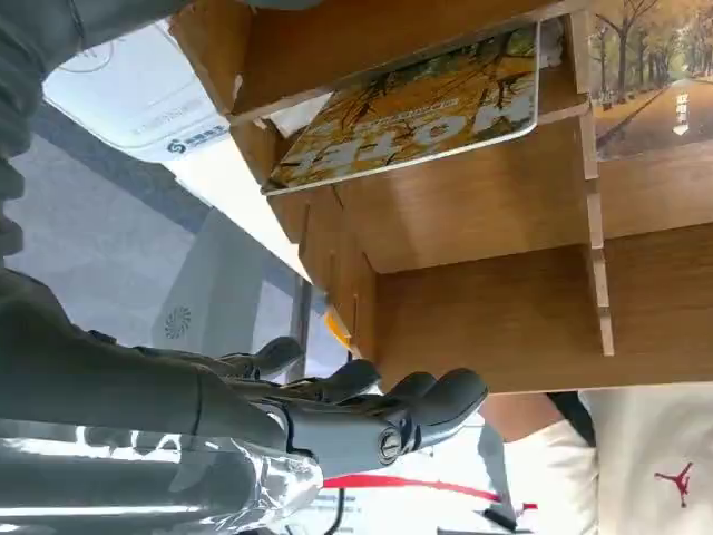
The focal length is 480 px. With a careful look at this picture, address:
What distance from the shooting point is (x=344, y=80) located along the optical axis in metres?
0.13

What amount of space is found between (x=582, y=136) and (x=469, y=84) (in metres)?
0.05

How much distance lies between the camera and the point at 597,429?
0.75m

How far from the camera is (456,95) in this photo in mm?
100

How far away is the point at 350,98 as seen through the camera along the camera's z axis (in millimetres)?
126

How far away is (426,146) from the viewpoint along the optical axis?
89 millimetres

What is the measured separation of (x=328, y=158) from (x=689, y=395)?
0.80m

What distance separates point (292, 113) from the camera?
16.0cm

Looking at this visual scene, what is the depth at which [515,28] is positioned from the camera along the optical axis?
115 mm

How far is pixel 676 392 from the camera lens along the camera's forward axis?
2.333 ft

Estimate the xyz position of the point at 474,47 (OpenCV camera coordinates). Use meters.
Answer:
(0.029, -0.054, 0.118)

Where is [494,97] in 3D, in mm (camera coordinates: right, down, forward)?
(26, -32, 92)

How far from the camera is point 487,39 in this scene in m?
0.12

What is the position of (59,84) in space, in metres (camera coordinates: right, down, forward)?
(-0.125, -0.077, 0.198)

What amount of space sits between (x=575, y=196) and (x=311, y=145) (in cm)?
12.7
